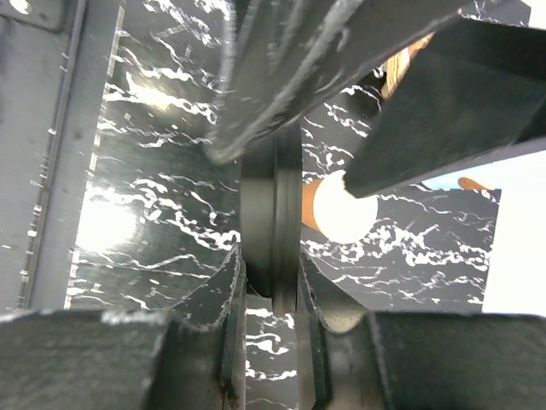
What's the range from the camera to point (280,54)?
Point (280,54) sits about 74 millimeters away.
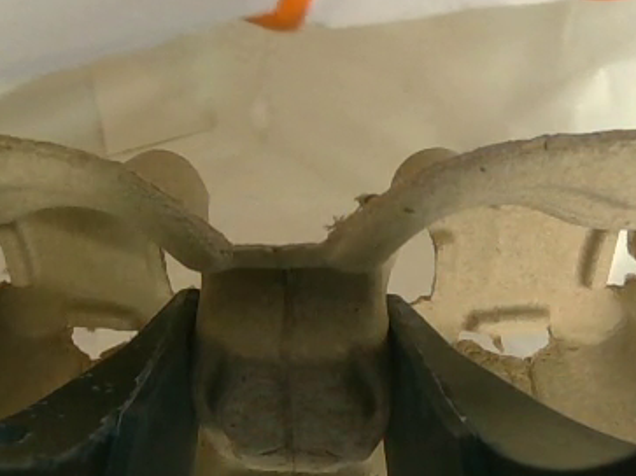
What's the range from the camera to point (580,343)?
Point (580,343) sits about 166 millimeters away.
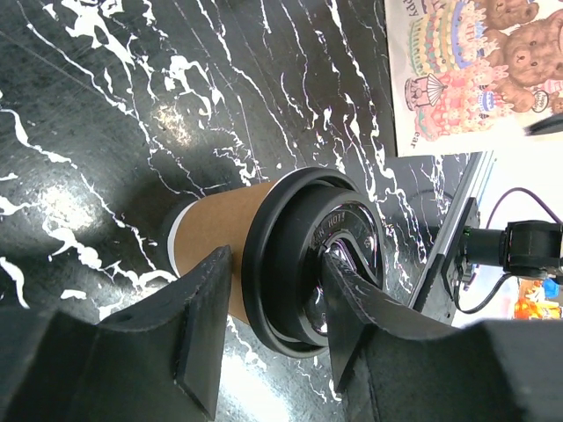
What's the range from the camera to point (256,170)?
Point (256,170) sits about 259 millimeters away.
